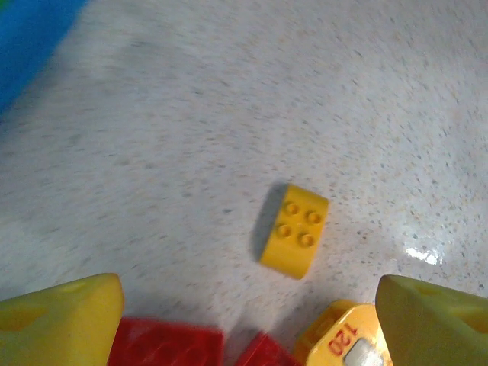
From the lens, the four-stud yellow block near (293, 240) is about 19.6 centimetres away.
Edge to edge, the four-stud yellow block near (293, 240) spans 3.1 centimetres.
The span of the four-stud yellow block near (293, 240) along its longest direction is 6.0 centimetres.
